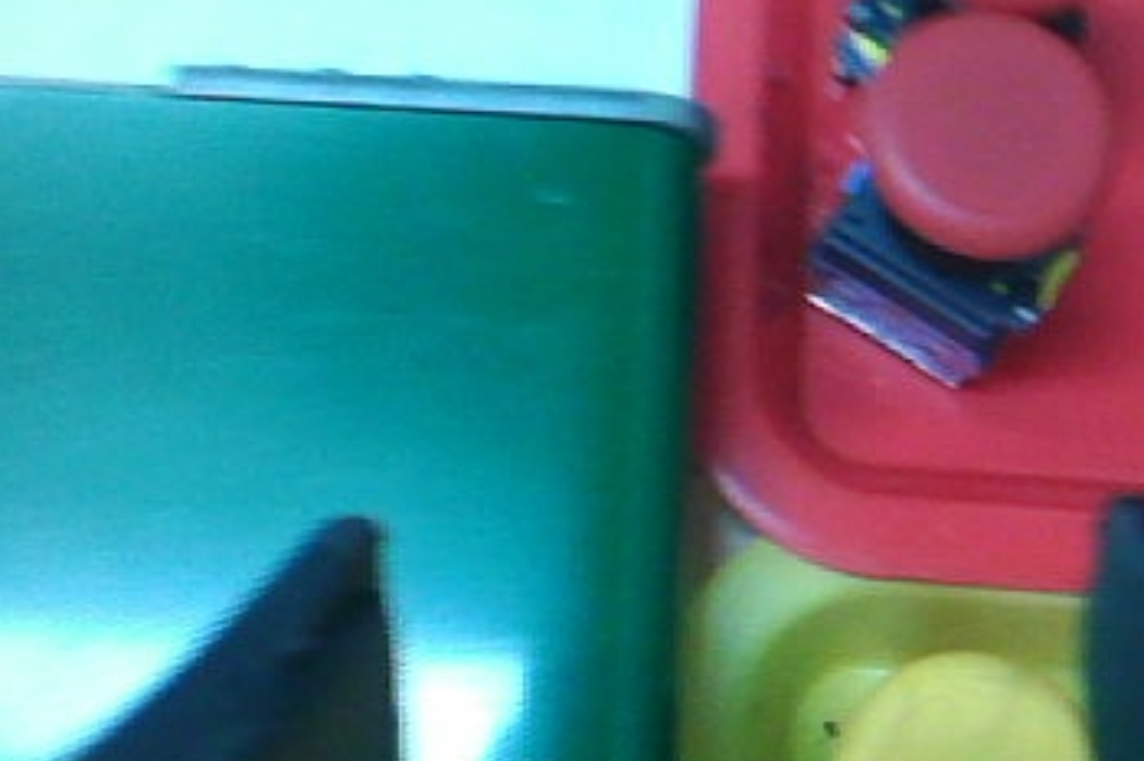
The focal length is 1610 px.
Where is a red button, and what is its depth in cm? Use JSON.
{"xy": [988, 115], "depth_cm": 23.3}
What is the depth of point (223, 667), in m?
0.09
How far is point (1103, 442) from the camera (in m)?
0.30
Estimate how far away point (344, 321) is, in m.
0.23
